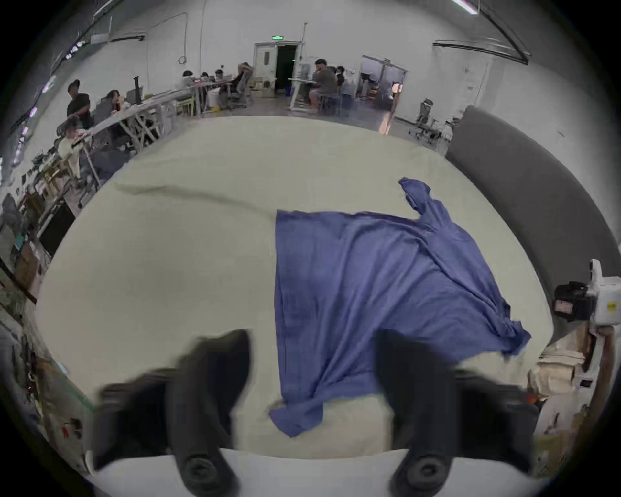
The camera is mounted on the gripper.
- What's the range from the camera to the blue shirt at (363,279) in millimetres? Leave out the unit.
= 310
- Let me know whether point (429,293) is farther from the camera than 400 millimeters.
= nope
- Need to know the nearer one: point (356,118) or point (385,252).
= point (385,252)
- Looking at this photo, what's the depth of point (432,122) in millimetres? Leave out the unit.
= 3406
- Tell me the distance from the viewpoint to point (212,218). Give it in millimetres. Leave out the unit.
= 357
- What is the depth value of point (228,281) in millimetres? Leave out the unit.
= 280
- Compute the depth of point (302,268) in camera coordinates. Give it in millimetres. Leave out the unit.
= 312
